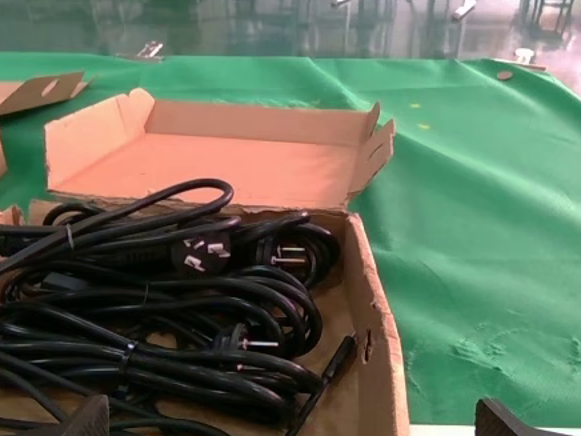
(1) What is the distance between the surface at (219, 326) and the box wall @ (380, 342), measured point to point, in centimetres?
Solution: 9.8 cm
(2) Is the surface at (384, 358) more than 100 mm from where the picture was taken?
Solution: Yep
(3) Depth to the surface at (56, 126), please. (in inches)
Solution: 16.3 in
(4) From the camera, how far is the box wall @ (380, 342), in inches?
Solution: 9.7 in
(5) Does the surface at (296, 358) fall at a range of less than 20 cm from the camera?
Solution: Nope
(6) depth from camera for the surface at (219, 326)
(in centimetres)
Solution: 29.9 cm
